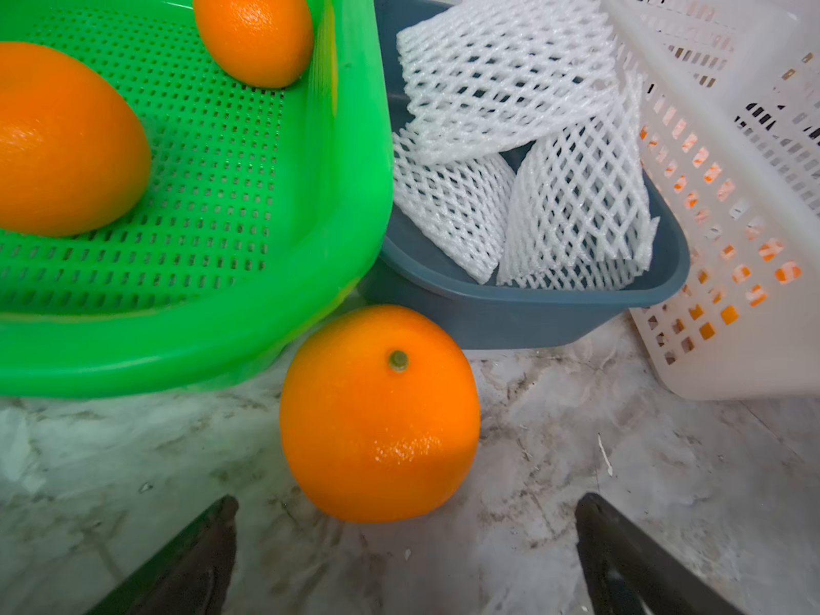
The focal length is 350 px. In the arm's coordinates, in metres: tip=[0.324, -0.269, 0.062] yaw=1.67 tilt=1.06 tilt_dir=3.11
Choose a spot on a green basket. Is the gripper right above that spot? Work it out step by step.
Green basket: pixel (73, 336)
Spot straight below the gripper: (376, 528)
Offset right in the image ≈ -0.067 m
Offset up in the image ≈ 0.021 m
Image right, in the arm's axes = (cos(yaw), sin(yaw)) = (cos(1.67), sin(1.67)) = (-0.099, 0.995)
Image up, in the arm's axes = (-sin(yaw), cos(yaw)) = (-0.995, -0.099)
Move = offset right * image right + offset up * image up = -0.067 * (-0.099, 0.995) + 0.021 * (-0.995, -0.099) = (-0.014, -0.069) m
New position = tip + move = (0.324, -0.269) + (-0.014, -0.069) = (0.310, -0.338) m
Length of the move = sqrt((-0.014)^2 + (-0.069)^2) = 0.070 m
Lined up (within 0.02 m)? 0.070 >= 0.02, so no
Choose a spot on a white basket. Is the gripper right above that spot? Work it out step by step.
White basket: pixel (780, 321)
Spot straight below the gripper: (376, 528)
Offset right in the image ≈ 0.135 m
Offset up in the image ≈ 0.059 m
Image right, in the arm's axes = (cos(yaw), sin(yaw)) = (cos(1.67), sin(1.67)) = (-0.099, 0.995)
Image up, in the arm's axes = (-sin(yaw), cos(yaw)) = (-0.995, -0.099)
Move = offset right * image right + offset up * image up = 0.135 * (-0.099, 0.995) + 0.059 * (-0.995, -0.099) = (-0.072, 0.128) m
New position = tip + move = (0.324, -0.269) + (-0.072, 0.128) = (0.252, -0.141) m
Length of the move = sqrt((-0.072)^2 + 0.128^2) = 0.147 m
Lined up (within 0.02 m)? 0.147 >= 0.02, so no
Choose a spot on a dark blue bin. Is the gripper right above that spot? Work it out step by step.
Dark blue bin: pixel (446, 289)
Spot straight below the gripper: (376, 528)
Offset right in the image ≈ 0.010 m
Offset up in the image ≈ 0.062 m
Image right, in the arm's axes = (cos(yaw), sin(yaw)) = (cos(1.67), sin(1.67)) = (-0.099, 0.995)
Image up, in the arm's axes = (-sin(yaw), cos(yaw)) = (-0.995, -0.099)
Move = offset right * image right + offset up * image up = 0.010 * (-0.099, 0.995) + 0.062 * (-0.995, -0.099) = (-0.063, 0.004) m
New position = tip + move = (0.324, -0.269) + (-0.063, 0.004) = (0.261, -0.265) m
Length of the move = sqrt((-0.063)^2 + 0.004^2) = 0.063 m
Lined up (within 0.02 m)? 0.063 >= 0.02, so no
